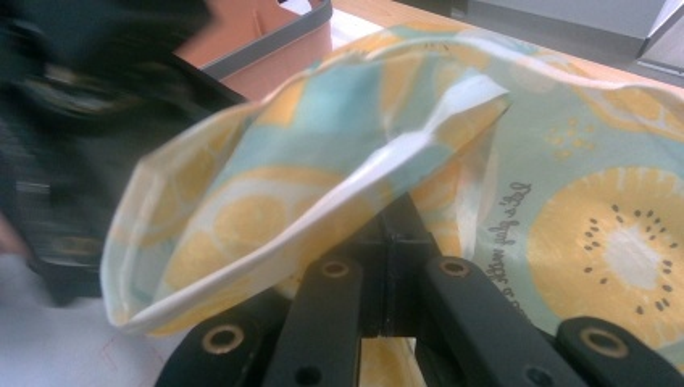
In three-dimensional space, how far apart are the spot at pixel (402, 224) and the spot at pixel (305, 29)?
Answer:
approx. 28.8 cm
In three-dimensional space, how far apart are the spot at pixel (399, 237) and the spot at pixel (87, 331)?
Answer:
approx. 26.2 cm
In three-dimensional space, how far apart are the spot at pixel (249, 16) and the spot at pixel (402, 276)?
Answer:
approx. 47.2 cm
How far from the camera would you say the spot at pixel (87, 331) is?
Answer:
approx. 24.0 cm
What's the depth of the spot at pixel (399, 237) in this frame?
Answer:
approx. 7.9 cm
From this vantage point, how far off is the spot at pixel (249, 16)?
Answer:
approx. 45.6 cm
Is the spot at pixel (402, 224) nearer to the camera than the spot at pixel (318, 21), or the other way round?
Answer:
the spot at pixel (402, 224)
